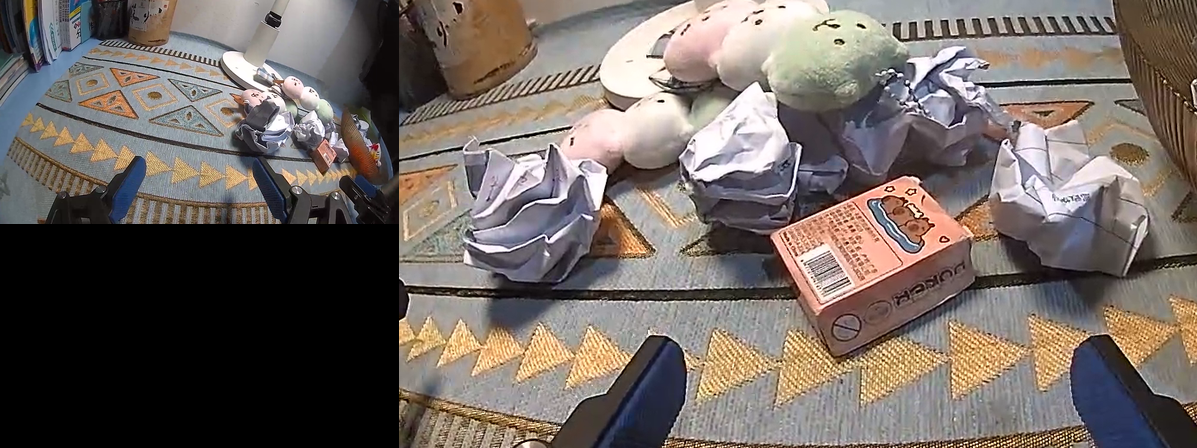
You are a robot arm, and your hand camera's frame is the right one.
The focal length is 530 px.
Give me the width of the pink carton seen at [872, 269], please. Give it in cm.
5.7 cm
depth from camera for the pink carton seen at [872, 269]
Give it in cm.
16.2 cm
